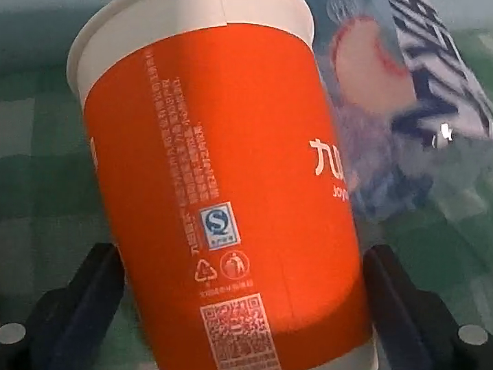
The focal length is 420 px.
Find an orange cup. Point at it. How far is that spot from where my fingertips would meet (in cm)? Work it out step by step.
Where the fingertips would meet: pixel (239, 248), depth ≈ 13.1 cm
Orange cup: pixel (194, 80), depth ≈ 9.2 cm
Forward = object depth − fingertip depth = 9.2 − 13.1 = -3.9 cm
Right of the fingertips ≈ -1.0 cm
Down from the fingertips ≈ -4.8 cm
Total distance = √(forward² + right² + down²) = √((-3.9)² + (-1.0)² + (-4.8)²) = 6.3 cm
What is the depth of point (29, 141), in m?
0.170
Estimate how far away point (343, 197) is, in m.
0.105
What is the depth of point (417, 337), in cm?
7.2
